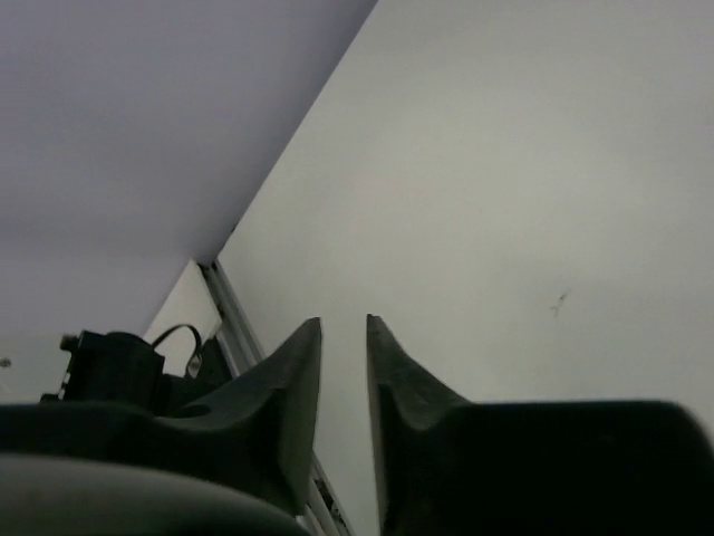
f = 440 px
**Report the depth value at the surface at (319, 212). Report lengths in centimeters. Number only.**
44.7

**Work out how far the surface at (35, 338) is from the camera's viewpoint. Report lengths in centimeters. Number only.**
32.6

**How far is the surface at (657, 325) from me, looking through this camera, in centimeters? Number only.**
19.6

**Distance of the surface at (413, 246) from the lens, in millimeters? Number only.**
330

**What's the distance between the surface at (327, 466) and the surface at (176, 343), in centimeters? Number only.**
33.7

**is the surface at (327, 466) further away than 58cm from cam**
no

